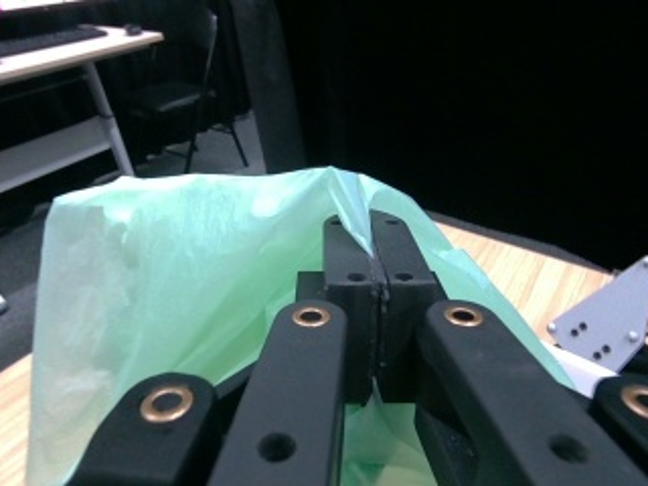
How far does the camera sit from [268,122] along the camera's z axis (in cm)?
163.5

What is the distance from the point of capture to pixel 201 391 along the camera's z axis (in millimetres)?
61

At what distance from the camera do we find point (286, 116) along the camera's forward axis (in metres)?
1.62

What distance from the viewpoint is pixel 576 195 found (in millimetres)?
1037

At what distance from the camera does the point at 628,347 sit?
0.902 ft

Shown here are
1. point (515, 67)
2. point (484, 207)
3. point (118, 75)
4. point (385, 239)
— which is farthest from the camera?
point (118, 75)

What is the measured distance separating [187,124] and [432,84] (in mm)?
1667

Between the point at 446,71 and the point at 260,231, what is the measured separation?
1104mm

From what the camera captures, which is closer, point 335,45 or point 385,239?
point 385,239

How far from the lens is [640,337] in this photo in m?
0.27

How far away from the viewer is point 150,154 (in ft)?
7.72

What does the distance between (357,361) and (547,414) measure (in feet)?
0.13

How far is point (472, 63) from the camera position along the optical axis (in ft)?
3.41

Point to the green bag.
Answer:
(203, 266)

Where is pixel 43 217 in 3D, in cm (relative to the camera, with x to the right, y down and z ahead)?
(-131.2, -11.8, 205.0)

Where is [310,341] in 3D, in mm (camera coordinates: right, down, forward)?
(-2, 15, 68)

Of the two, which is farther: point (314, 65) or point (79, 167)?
point (79, 167)

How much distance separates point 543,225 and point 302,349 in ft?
3.96
